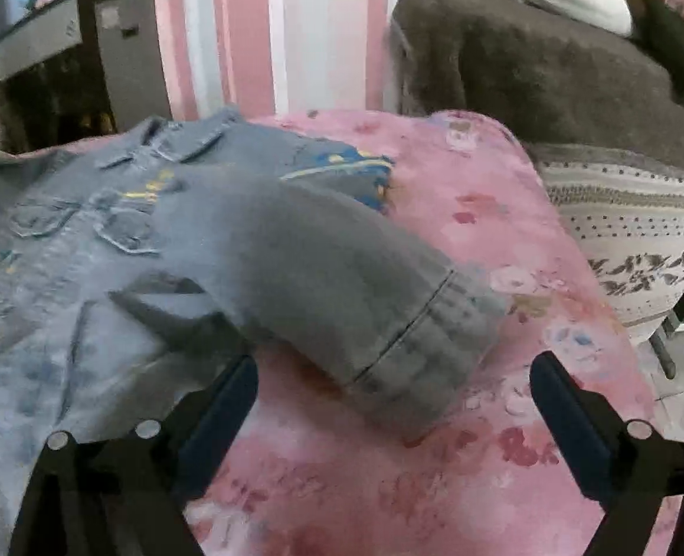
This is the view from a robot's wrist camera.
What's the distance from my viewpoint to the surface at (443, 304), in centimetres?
15.4 cm
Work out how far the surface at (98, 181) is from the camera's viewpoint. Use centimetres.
33.7 cm
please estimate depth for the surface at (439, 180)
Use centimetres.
30.4 cm
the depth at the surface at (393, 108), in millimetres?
854 mm
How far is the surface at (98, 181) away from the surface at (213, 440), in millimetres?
385 mm
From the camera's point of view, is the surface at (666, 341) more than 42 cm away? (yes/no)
Yes
